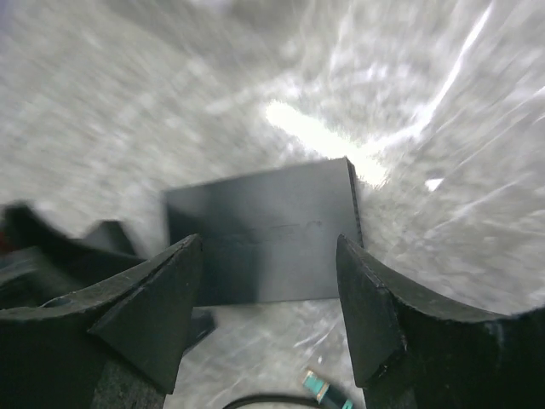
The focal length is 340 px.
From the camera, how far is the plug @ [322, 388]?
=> 25.5 cm
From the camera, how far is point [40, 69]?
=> 37.6 cm
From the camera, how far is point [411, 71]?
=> 24.5 cm
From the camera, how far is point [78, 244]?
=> 23.8 cm
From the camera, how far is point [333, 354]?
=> 25.9 cm
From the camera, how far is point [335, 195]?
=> 23.6 cm
